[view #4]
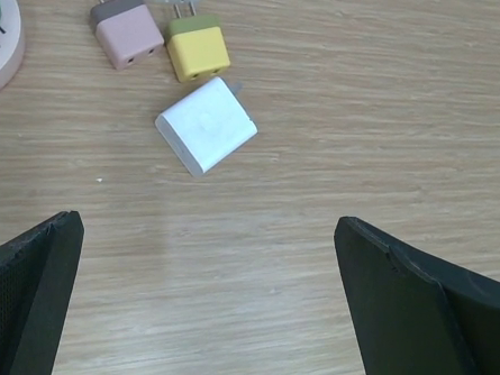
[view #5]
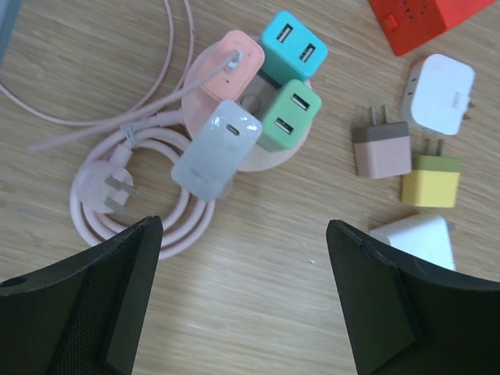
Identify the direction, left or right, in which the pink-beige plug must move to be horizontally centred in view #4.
right
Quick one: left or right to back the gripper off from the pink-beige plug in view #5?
left
